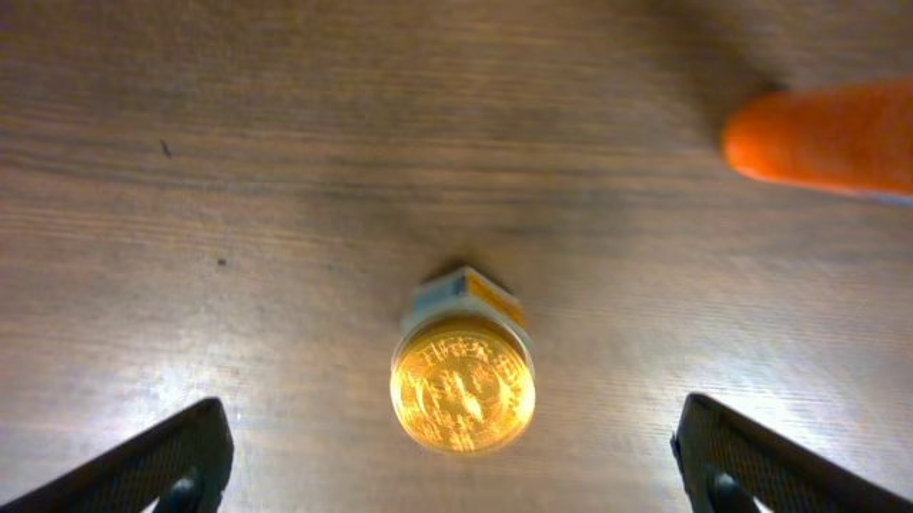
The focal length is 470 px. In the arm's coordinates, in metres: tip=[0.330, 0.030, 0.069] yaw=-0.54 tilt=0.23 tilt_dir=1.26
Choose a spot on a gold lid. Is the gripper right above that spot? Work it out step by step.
Gold lid: at (464, 384)
Where the gripper would land: (460, 362)
Offset right in the image ≈ 0.001 m
Offset up in the image ≈ -0.005 m
Image right, in the arm's axes = (cos(yaw), sin(yaw)) = (cos(-0.54), sin(-0.54)) = (0.858, -0.514)
Image up, in the arm's axes = (-sin(yaw), cos(yaw)) = (0.514, 0.858)
Move = offset right · image right + offset up · image up = 0.001 · (0.858, -0.514) + (-0.005) · (0.514, 0.858) = (-0.002, -0.005) m
Target = tip + move = (0.330, 0.030) + (-0.002, -0.005) = (0.328, 0.025) m
Distance to move = √((-0.002)² + (-0.005)²) = 0.005 m
Lined up (within 0.02 m)? 0.005 < 0.02, so yes
